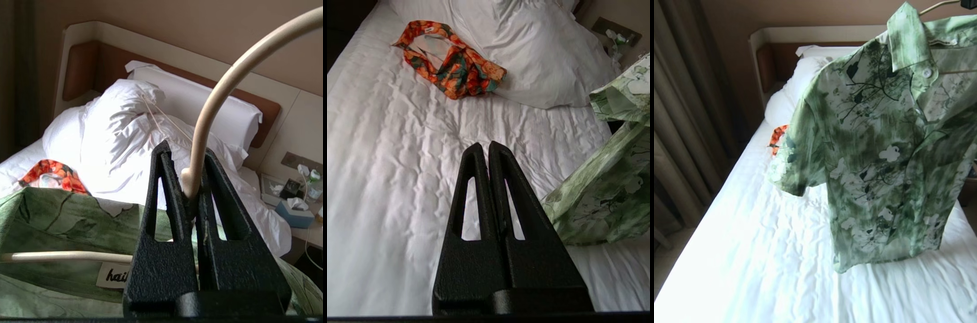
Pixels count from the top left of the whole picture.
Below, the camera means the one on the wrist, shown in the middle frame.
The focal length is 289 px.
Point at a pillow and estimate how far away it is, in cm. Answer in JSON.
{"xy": [531, 49], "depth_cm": 110.2}
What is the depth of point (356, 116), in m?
0.849
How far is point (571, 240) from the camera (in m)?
0.751
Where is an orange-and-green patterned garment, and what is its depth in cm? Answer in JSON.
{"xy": [453, 60], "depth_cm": 104.8}
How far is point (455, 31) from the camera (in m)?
1.164
